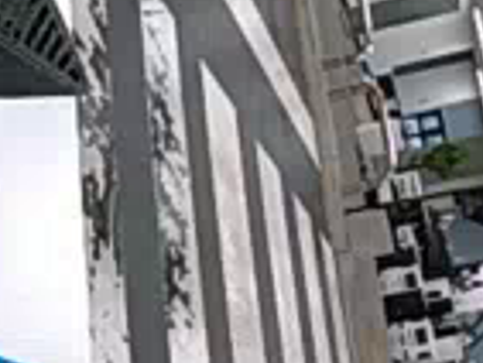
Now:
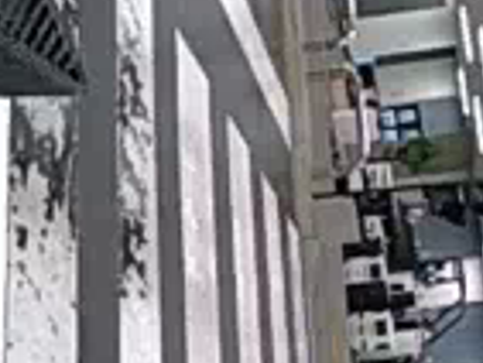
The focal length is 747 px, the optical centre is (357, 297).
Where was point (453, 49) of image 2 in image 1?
[471, 52]
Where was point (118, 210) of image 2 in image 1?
[160, 243]
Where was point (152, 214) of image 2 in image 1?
[192, 244]
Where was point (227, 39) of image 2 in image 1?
[248, 62]
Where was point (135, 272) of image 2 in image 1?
[180, 302]
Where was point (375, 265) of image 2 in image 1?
[410, 274]
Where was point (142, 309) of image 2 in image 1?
[189, 339]
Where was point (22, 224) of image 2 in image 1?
hidden
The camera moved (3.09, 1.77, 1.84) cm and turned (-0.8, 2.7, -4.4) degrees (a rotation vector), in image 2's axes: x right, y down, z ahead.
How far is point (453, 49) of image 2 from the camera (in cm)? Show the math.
Same point in image 1: (471, 52)
Lens distortion: small
With the camera's turn undone = (471, 52) rotated by (0.8, -2.7, 4.4) degrees = (454, 50)
Disparity in x = 454 - 453 = 1 px, too small to triangulate
Estimated depth ≈ 864.9 cm
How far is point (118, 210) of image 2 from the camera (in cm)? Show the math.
Same point in image 1: (160, 243)
Lens distortion: small
With the camera's turn undone = (160, 243) rotated by (0.8, -2.7, 4.4) degrees = (127, 215)
Disparity in x = 127 - 118 = 9 px, too small to triangulate
Estimated depth ≈ 282.3 cm
